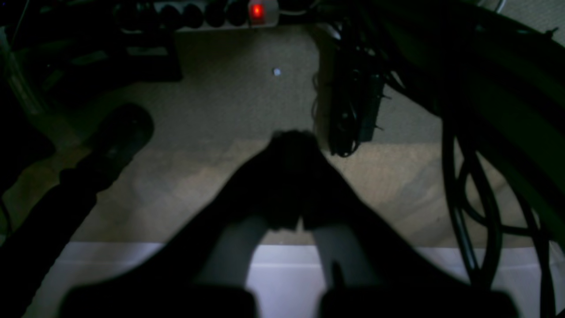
Could you work out the distance between the spot at (396, 175) and the spot at (392, 130)?
A. 1 cm
B. 2 cm
C. 8 cm
D. 4 cm
=> C.
Estimate how far from the lens the spot at (304, 296) is.
A. 20 cm
B. 42 cm
C. 10 cm
D. 5 cm
=> B.
What's the z-distance of the spot at (295, 87) from the camera?
A. 29 cm
B. 53 cm
C. 16 cm
D. 96 cm
=> A.
How far is the spot at (430, 190) from the spot at (295, 87)?
A. 28 cm
B. 90 cm
C. 41 cm
D. 61 cm
=> A.
Which lies at the greater depth: the spot at (396, 175) or the spot at (113, 223)?
A. the spot at (113, 223)
B. the spot at (396, 175)
=> A.
